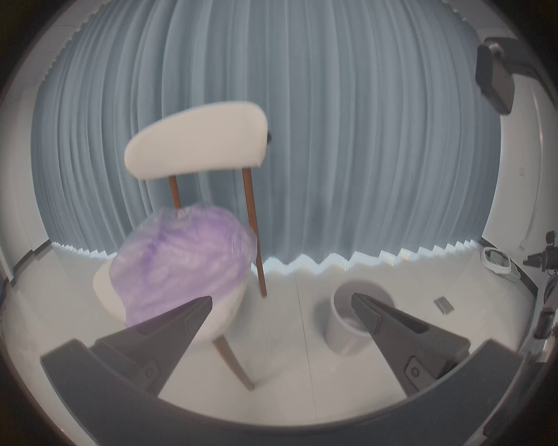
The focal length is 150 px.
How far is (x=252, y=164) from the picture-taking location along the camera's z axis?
0.348 metres

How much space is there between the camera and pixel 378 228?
819mm

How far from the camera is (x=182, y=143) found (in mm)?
361

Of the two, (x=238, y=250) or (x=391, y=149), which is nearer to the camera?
(x=238, y=250)

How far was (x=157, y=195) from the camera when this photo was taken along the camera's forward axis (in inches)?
25.27

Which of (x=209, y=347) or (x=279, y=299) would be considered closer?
(x=209, y=347)

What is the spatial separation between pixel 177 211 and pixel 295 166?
506 mm

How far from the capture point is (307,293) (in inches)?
28.94

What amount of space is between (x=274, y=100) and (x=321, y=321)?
995 mm

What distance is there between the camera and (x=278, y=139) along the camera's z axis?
60.7 cm

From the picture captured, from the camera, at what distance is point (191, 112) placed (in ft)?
1.057

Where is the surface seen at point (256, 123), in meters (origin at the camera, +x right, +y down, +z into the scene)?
(-0.052, -0.230, 0.303)

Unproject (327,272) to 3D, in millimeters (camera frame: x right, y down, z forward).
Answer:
(299, 301, 881)

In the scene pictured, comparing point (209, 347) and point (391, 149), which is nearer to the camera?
point (209, 347)

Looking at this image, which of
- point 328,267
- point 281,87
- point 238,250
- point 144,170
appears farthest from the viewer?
point 328,267

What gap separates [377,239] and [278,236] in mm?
623

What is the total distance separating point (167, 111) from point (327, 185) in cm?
82.5

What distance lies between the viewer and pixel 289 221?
72.7 centimetres

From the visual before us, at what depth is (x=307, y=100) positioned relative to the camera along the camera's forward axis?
21.74 inches

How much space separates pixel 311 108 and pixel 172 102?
2.085 feet

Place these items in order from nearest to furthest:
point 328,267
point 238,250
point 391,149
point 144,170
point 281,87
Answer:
point 238,250 → point 144,170 → point 281,87 → point 391,149 → point 328,267

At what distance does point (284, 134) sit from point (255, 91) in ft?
0.803

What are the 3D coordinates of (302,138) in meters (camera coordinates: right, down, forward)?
(0.103, -0.386, 0.626)
